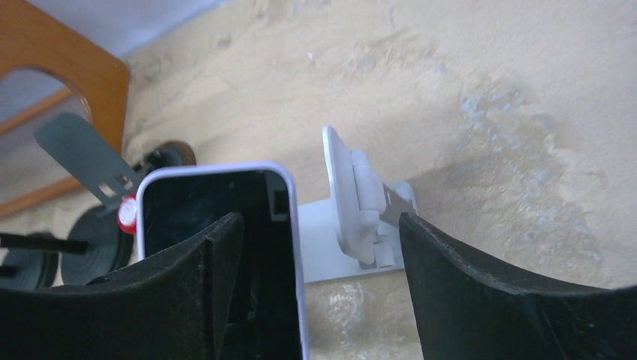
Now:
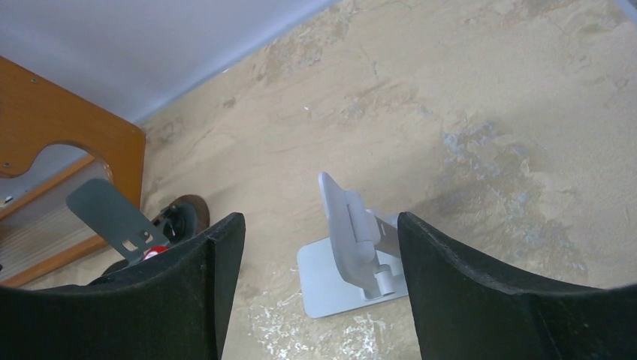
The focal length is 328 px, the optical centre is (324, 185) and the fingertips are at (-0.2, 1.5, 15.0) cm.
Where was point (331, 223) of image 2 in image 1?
[335, 188]
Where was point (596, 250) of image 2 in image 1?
[614, 239]
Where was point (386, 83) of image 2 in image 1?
[403, 34]
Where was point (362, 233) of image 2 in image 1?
[367, 201]
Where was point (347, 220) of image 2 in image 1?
[352, 186]
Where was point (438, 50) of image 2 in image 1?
[466, 1]
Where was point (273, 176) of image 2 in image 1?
[269, 128]
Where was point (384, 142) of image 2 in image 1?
[395, 100]
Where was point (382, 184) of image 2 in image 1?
[387, 148]
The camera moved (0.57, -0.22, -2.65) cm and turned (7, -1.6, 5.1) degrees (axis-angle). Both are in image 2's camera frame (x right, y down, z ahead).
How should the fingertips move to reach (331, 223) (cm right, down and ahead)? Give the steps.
Match in image 1: (335, 188)
Lens distortion: small
With the camera's turn undone = (335, 188) rotated by (-7, 1.6, -5.1) degrees = (346, 227)
Parallax in x = 346 − 331 = 15 px
Pixels from centre = 346 − 324 = 22 px
Depth = (focal length × move right − pixels from centre × move ahead) ÷ parallax = (328 × 0.57 − 22 × (-2.65)) ÷ 15 = (186.96 − (-58.3)) ÷ 15 = 245.26 ÷ 15 = 16.4 cm
Right of the camera = (x − centre x) × depth ÷ focal length = (331 − 324) × 16.4 ÷ 328 = 0.3 cm
Down from the camera = (y − centre y) × depth ÷ focal length = (223 − 185) × 16.4 ÷ 328 = 1.9 cm
From the fingertips = (right, down, depth) − fingertips = (0.3, 1.9, 16.4) − (-0.2, 1.5, 15.0) = (0.5, 0.4, 1.4) cm
Would closing now pinch that exact spot? maybe
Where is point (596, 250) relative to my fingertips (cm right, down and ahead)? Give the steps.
Match in image 1: (614, 239)
Lens distortion: small
With the camera's turn undone = (614, 239) rotated by (-7, 1.6, -5.1) degrees = (644, 255)
Parallax in x = 644 − 596 = 48 px
Pixels from centre = 644 − 324 = 320 px
Depth = (focal length × move right − pixels from centre × move ahead) ÷ parallax = (328 × 0.57 − 320 × (-2.65)) ÷ 48 = (186.96 − (-848)) ÷ 48 = 1034.96 ÷ 48 = 21.6 cm
Right of the camera ≈ 18.2 cm
Down from the camera ≈ 4.4 cm
From the fingertips = (right, down, depth) − fingertips = (18.2, 4.4, 21.6) − (-0.2, 1.5, 15.0) = (18.4, 2.9, 6.6) cm
Would closing now pinch that exact spot? no
